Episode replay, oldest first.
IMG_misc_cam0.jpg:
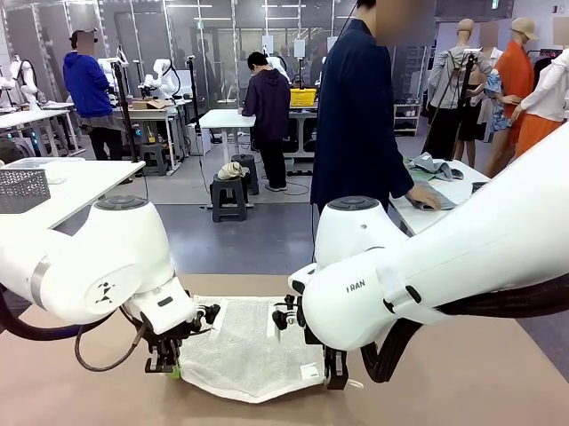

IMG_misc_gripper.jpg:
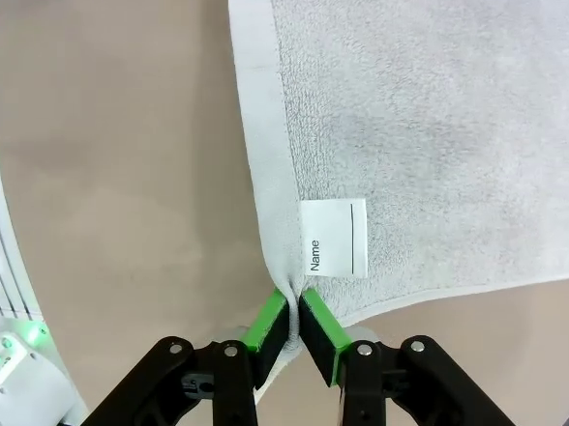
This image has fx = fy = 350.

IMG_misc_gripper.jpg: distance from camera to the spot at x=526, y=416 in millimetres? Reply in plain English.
285 mm.
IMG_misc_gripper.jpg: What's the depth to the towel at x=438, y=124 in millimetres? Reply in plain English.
It's about 166 mm away.
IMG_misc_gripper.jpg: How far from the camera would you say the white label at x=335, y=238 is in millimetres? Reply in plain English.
Depth: 182 mm.
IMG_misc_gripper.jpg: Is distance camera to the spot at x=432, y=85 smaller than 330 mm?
Yes.
